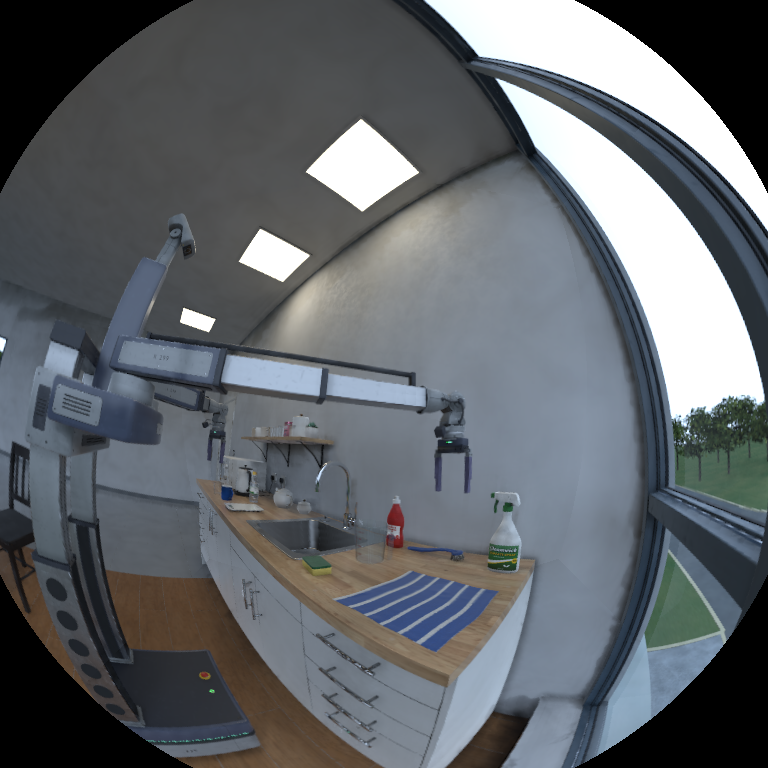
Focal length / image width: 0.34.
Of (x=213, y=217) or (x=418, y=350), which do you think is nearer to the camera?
(x=418, y=350)

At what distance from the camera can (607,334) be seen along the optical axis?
0.657m

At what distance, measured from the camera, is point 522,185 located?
99.1cm

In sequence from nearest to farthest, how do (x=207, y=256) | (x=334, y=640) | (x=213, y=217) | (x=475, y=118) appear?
(x=334, y=640)
(x=475, y=118)
(x=213, y=217)
(x=207, y=256)

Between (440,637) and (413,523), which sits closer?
(440,637)

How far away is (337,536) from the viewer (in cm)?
114.5

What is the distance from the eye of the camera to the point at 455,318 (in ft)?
3.749

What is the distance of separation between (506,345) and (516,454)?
42.3 centimetres

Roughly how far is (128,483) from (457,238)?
578.4 cm

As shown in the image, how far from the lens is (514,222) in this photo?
1.003m

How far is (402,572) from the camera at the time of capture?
0.669 m

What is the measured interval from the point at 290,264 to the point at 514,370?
2.332m

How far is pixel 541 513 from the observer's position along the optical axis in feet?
2.260

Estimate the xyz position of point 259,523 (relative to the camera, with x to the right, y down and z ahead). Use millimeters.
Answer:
(-622, 697, 1057)

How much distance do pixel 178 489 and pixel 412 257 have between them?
5269 mm

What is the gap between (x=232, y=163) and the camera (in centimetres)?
114.5

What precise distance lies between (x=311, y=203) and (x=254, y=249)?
2.657ft

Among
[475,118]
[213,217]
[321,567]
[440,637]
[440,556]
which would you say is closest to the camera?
[440,637]

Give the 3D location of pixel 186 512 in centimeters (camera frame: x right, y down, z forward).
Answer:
(-331.3, 215.5, 306.1)

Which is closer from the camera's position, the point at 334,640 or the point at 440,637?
the point at 440,637

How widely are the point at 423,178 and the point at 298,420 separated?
1.888 m

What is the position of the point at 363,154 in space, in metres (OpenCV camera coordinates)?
(-0.135, -1.513, 1.227)

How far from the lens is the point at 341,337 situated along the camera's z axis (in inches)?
69.24
